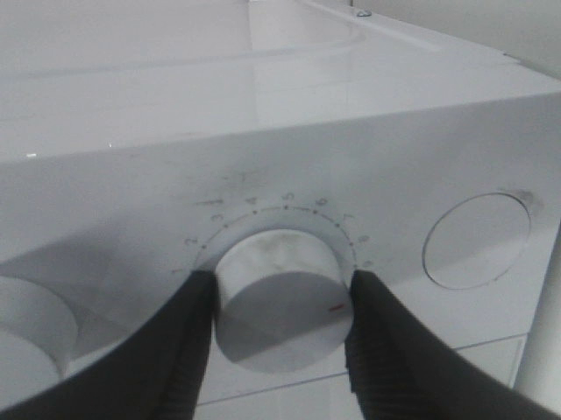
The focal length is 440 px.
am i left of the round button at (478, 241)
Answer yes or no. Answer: Yes
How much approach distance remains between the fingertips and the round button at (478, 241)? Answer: 1.6 cm
